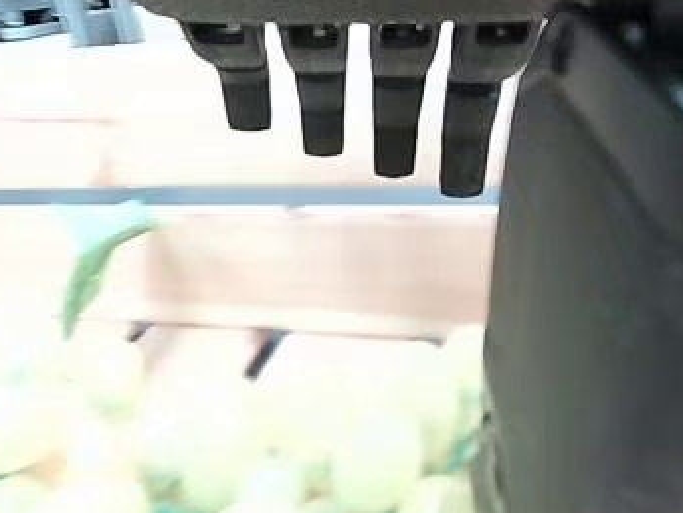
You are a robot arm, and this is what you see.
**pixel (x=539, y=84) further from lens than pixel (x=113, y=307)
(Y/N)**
N

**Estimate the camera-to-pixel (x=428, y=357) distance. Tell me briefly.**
Pixel (x=428, y=357) sits about 0.157 m away.

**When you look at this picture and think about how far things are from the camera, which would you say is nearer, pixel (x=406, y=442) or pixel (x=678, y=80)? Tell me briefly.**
pixel (x=678, y=80)

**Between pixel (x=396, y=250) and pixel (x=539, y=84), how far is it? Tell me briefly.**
I get 0.196 m.

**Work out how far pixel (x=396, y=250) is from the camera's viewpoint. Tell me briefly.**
Its depth is about 0.255 m.

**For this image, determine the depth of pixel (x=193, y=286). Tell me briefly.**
It's about 0.291 m away.

